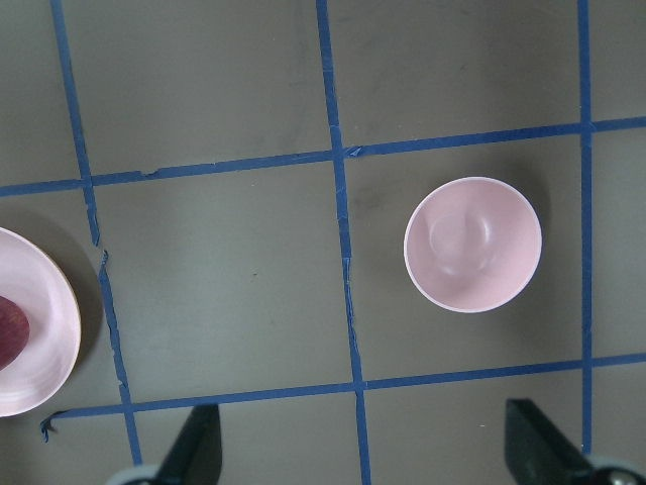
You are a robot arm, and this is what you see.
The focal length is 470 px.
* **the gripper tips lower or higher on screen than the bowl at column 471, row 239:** lower
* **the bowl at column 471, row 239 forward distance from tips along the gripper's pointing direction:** 29.7 cm
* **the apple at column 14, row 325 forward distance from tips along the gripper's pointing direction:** 27.0 cm
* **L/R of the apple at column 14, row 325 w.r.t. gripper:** left
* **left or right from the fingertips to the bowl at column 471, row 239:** right
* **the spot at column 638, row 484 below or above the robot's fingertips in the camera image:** below
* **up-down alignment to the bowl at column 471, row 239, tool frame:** up 3.1 cm
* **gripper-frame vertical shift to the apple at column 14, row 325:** down 4.8 cm
